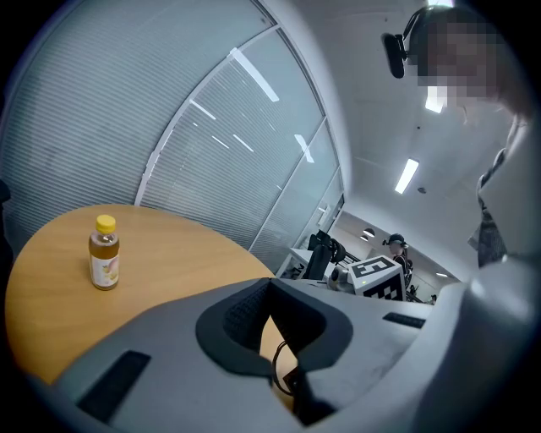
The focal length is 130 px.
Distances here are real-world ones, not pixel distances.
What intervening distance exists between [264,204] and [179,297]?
1062 mm

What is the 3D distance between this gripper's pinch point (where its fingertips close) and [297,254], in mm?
1412

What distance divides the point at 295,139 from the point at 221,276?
50.51 inches

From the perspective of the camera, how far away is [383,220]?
3066mm

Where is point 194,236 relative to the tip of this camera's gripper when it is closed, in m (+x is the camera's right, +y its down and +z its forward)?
(-0.424, 0.050, 0.533)

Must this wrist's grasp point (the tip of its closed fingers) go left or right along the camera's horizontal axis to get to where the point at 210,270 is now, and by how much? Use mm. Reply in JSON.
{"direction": "left", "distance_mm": 252}

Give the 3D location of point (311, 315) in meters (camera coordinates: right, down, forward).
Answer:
(0.024, 0.057, 0.061)

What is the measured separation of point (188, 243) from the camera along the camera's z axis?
1.794 feet

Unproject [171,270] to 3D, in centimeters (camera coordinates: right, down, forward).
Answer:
(-33.2, 17.6, 34.8)

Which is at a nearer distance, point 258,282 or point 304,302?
point 304,302

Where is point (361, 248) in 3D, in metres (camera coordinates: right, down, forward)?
(3.121, 1.044, 3.770)

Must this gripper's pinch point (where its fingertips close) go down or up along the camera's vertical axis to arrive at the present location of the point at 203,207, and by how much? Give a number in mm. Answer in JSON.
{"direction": "up", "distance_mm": 126}

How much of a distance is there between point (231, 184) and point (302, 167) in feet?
2.901

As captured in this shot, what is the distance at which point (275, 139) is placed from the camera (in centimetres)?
98.8

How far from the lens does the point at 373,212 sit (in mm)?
3255

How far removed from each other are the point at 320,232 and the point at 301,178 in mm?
1354

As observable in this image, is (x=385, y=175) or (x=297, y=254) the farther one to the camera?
(x=385, y=175)

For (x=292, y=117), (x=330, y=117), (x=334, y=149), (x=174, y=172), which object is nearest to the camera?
(x=174, y=172)

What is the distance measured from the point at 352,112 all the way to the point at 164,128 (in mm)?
2523

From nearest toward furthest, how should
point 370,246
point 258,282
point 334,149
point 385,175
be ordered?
point 258,282
point 334,149
point 385,175
point 370,246

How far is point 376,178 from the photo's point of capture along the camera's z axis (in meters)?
2.726

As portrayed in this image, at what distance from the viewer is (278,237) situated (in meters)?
1.755

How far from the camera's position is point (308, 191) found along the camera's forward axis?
173.4 centimetres

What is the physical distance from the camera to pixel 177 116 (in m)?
0.481

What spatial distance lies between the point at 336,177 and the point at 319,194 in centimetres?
63.0

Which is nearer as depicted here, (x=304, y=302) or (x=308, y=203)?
(x=304, y=302)

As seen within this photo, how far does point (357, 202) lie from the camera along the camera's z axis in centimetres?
352.7
